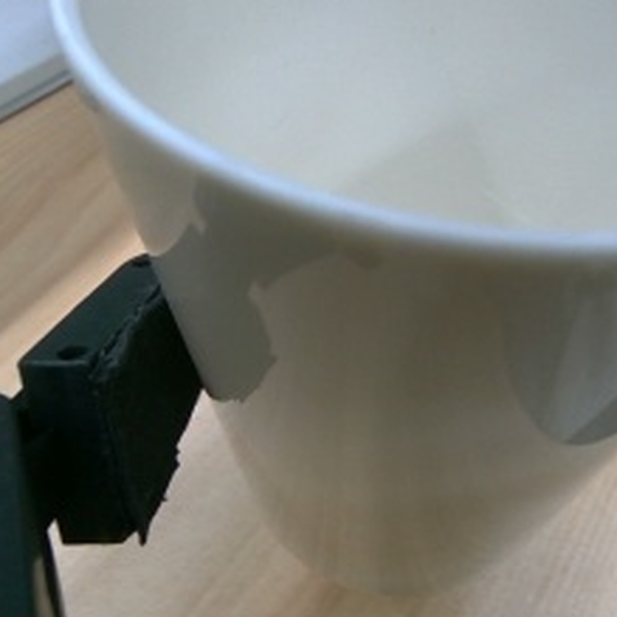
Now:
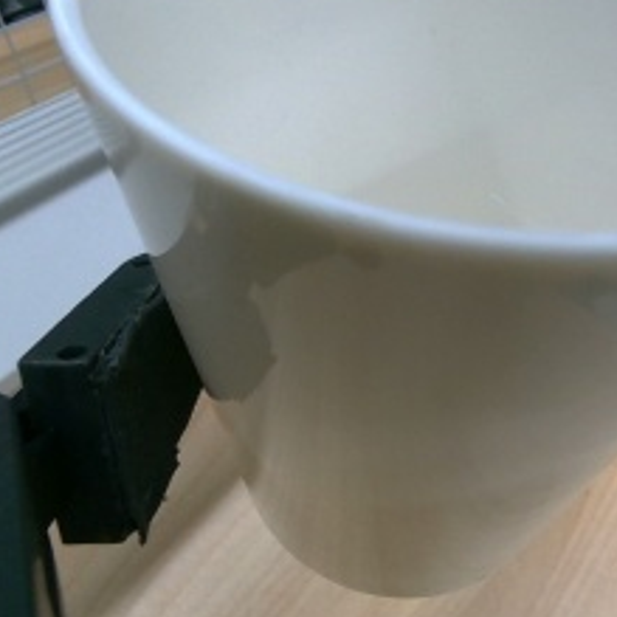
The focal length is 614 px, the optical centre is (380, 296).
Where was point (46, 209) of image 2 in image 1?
out of view
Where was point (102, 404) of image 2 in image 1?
on the gripper
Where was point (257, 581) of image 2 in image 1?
hidden
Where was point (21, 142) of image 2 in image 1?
out of view
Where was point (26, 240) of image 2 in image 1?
out of view
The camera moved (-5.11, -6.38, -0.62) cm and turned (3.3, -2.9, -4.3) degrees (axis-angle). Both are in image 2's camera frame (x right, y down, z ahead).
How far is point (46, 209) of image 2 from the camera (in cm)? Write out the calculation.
In image 1: out of view, so can't triangulate
Depth: about 28.1 cm
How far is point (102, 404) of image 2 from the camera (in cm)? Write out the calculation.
In image 1: it moves with the camera, so can't triangulate
Depth: about 6.8 cm
